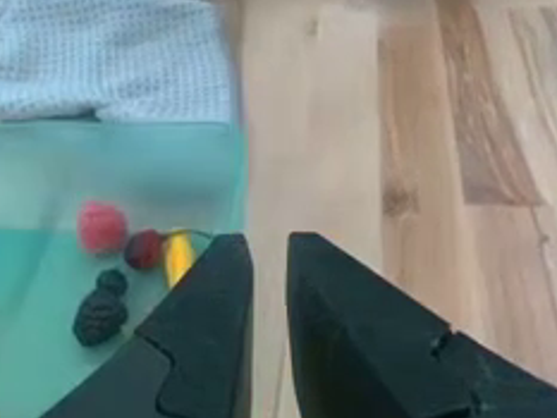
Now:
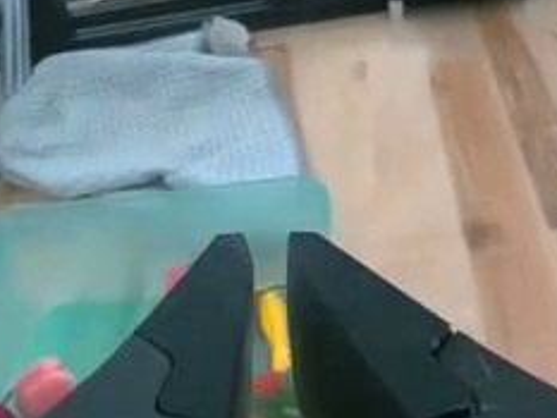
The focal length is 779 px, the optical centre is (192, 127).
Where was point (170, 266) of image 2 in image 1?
[87, 199]
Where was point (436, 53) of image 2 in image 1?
[388, 18]
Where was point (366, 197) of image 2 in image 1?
[294, 152]
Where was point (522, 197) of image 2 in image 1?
[445, 169]
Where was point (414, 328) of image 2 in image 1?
on the gripper
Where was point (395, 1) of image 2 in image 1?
out of view
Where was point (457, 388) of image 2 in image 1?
on the gripper
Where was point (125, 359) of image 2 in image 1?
on the gripper
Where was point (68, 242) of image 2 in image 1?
out of view
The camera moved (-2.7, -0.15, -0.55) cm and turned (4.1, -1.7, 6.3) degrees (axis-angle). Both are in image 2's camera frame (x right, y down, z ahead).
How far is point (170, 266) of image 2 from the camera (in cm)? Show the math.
Match in image 1: (87, 199)
Lens distortion: small
With the camera's turn undone = (87, 199) rotated by (-4.1, 1.7, -6.3) degrees = (121, 265)
Parallax in x = 121 - 170 = -49 px
Pixels from centre = 121 - 192 = -71 px
Depth = (focal length * move right - pixels from centre * move ahead) / parallax = (779 * (-2.7) - (-71) * (-0.55)) / (-49) = (-2103.3 - 39.05) / (-49) = -2142.35 / (-49) = 43.7 cm
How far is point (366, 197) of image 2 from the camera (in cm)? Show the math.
Match in image 1: (294, 152)
Lens distortion: small
With the camera's turn undone = (294, 152) rotated by (-4.1, 1.7, -6.3) degrees = (323, 195)
Parallax in x = 323 - 366 = -43 px
Pixels from centre = 323 - 192 = 131 px
Depth = (focal length * move right - pixels from centre * move ahead) / parallax = (779 * (-2.7) - 131 * (-0.55)) / (-43) = (-2103.3 - (-72.05)) / (-43) = -2031.25 / (-43) = 47.2 cm
